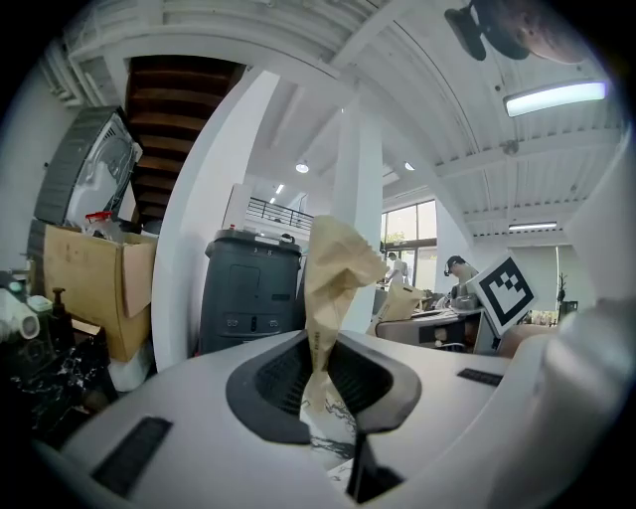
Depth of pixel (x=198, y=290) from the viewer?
989 millimeters.
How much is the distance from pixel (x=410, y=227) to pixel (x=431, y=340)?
6632 millimeters.
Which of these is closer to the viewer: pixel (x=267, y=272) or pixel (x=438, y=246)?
Pixel (x=267, y=272).
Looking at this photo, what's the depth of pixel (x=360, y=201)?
726 millimeters.
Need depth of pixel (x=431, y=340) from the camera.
128 millimeters.
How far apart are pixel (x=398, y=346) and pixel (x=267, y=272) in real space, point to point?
798 millimeters.
